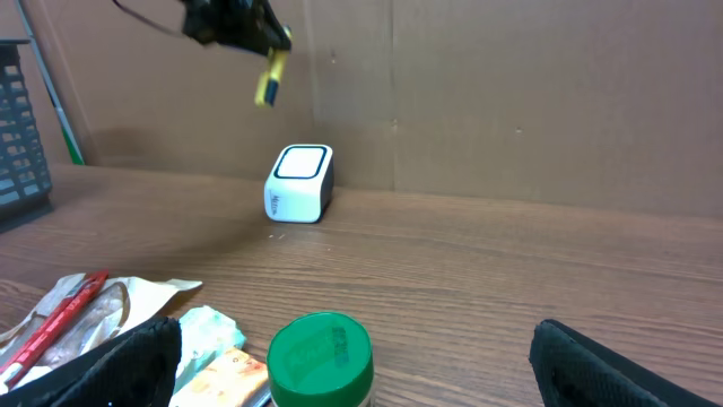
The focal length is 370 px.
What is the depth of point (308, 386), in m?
0.20
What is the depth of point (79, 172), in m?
0.85
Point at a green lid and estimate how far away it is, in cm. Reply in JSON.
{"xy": [320, 362], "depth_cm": 22.0}
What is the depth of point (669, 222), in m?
0.51
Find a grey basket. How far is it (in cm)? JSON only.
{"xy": [24, 164], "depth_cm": 59.4}
